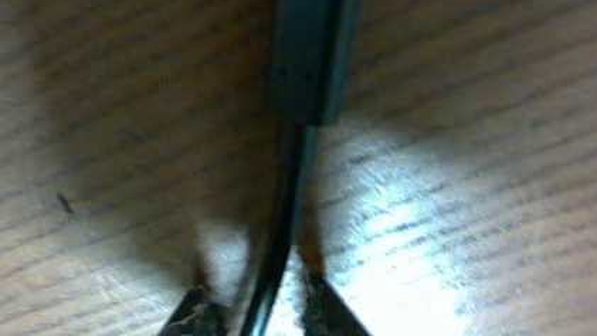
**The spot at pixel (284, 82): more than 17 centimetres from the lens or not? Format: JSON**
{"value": false}

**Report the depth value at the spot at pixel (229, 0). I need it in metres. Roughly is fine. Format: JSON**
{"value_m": 0.07}

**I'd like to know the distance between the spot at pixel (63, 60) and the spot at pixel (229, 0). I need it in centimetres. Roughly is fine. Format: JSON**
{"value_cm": 3}

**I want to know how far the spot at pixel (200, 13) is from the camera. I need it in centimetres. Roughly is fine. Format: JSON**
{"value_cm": 7}

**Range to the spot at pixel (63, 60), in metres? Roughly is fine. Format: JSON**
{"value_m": 0.07}

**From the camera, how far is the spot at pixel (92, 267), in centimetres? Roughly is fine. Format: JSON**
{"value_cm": 9}

